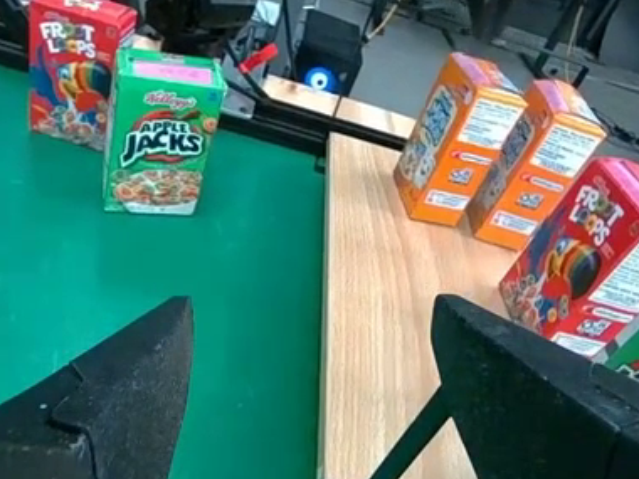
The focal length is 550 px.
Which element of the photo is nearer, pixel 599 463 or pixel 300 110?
pixel 599 463

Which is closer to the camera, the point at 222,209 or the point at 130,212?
the point at 130,212

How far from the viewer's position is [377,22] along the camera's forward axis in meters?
3.849

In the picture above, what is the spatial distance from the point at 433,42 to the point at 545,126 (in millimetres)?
4101

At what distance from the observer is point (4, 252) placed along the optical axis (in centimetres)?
35.6

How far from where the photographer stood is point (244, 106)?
0.592 m

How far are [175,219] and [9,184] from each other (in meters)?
0.132

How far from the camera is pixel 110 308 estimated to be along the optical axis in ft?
1.154

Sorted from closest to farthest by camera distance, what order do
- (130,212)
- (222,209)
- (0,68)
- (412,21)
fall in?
(130,212) → (222,209) → (0,68) → (412,21)

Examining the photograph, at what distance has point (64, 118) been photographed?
45.9cm

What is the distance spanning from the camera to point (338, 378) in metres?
0.315

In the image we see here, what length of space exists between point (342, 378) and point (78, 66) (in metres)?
0.325

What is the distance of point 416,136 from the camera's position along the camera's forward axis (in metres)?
0.483

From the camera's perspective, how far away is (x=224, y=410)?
324 millimetres

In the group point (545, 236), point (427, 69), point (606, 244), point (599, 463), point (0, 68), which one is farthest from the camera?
point (427, 69)

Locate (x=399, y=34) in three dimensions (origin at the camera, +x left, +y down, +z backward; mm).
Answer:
(-582, -1519, -4109)

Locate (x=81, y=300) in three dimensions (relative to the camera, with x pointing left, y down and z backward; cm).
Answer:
(15.6, 4.0, -34.9)

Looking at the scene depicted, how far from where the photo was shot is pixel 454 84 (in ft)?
1.416

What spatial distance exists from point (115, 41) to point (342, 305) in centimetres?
27.2

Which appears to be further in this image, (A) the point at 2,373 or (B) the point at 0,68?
(B) the point at 0,68

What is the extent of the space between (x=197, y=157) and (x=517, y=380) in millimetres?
363

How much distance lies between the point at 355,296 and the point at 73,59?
295mm

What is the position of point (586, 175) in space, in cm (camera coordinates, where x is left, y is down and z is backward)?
(-17.1, -4.1, -37.0)
